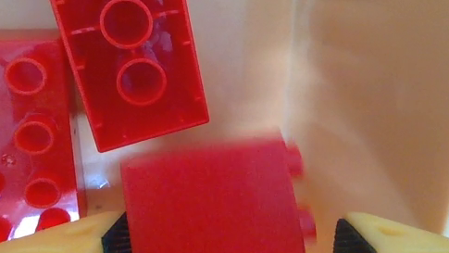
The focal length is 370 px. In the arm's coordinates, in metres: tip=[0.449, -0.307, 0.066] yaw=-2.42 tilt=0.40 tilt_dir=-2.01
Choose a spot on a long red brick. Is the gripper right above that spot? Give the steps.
Long red brick: pixel (114, 9)
Where the gripper would land: (233, 228)
Error right in the image ≈ -0.023 m
Error up in the image ≈ 0.055 m
Image right, in the arm's axes = (cos(yaw), sin(yaw)) = (cos(-2.42), sin(-2.42)) = (-0.751, -0.661)
Image up, in the arm's axes = (-sin(yaw), cos(yaw)) = (0.661, -0.751)
Move = error right × image right + error up × image up = -0.023 × (-0.751, -0.661) + 0.055 × (0.661, -0.751) = (0.054, -0.026) m
New position = tip + move = (0.449, -0.307) + (0.054, -0.026) = (0.503, -0.333) m
Distance to move = √(0.054² + (-0.026)²) = 0.060 m
Lined up (within 0.02 m)? 0.060 ≥ 0.02, so no
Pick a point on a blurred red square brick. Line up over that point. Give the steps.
Blurred red square brick: pixel (210, 226)
Where the gripper would land: (233, 228)
Error right in the image ≈ -0.007 m
Error up in the image ≈ 0.003 m
Image right, in the arm's axes = (cos(yaw), sin(yaw)) = (cos(-2.42), sin(-2.42)) = (-0.751, -0.661)
Image up, in the arm's axes = (-sin(yaw), cos(yaw)) = (0.661, -0.751)
Move = error right × image right + error up × image up = -0.007 × (-0.751, -0.661) + 0.003 × (0.661, -0.751) = (0.007, 0.002) m
New position = tip + move = (0.449, -0.307) + (0.007, 0.002) = (0.456, -0.305) m
Distance to move = √(0.007² + 0.002²) = 0.007 m
Already lined up (within 0.02 m)? 0.007 < 0.02, so yes
